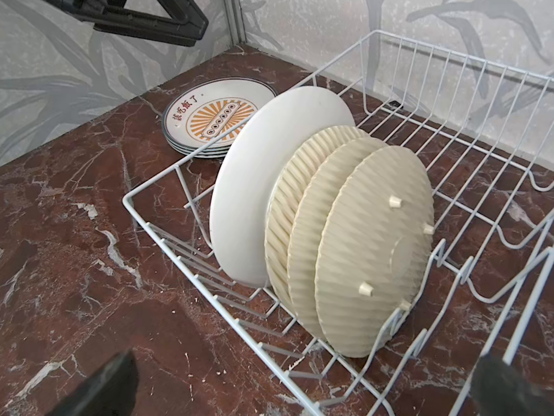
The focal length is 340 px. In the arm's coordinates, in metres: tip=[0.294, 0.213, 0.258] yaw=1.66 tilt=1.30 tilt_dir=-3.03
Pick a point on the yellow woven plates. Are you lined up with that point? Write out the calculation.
Yellow woven plates: pixel (372, 262)
Going straight down, the gripper lands: below the picture
Gap right in the picture ≈ 0.044 m
Gap up in the picture ≈ 0.119 m
Picture right, in the arm's axes = (cos(yaw), sin(yaw)) = (cos(1.66), sin(1.66)) = (-0.089, 0.996)
Picture up, in the arm's axes = (-sin(yaw), cos(yaw)) = (-0.996, -0.089)
Move = gap right × picture right + gap up × picture up = 0.044 × (-0.089, 0.996) + 0.119 × (-0.996, -0.089) = (-0.122, 0.033) m
Target = tip + move = (0.294, 0.213) + (-0.122, 0.033) = (0.172, 0.246) m
Length of the move = √((-0.122)² + 0.033²) = 0.126 m
Lined up (within 0.02 m)? 0.126 ≥ 0.02, so no
